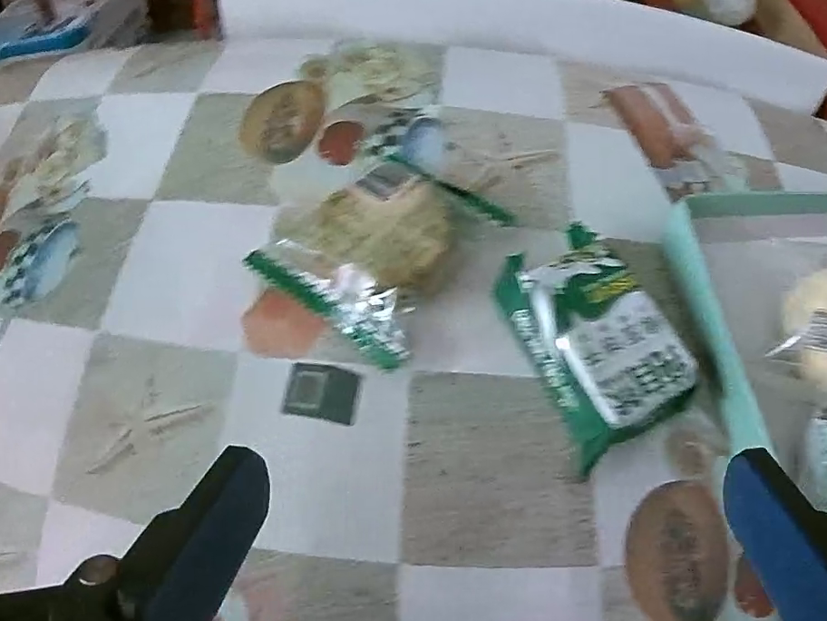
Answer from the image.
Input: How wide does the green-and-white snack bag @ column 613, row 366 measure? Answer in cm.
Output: approximately 4.7 cm
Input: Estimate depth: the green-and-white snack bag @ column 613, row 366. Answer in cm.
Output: approximately 17.4 cm
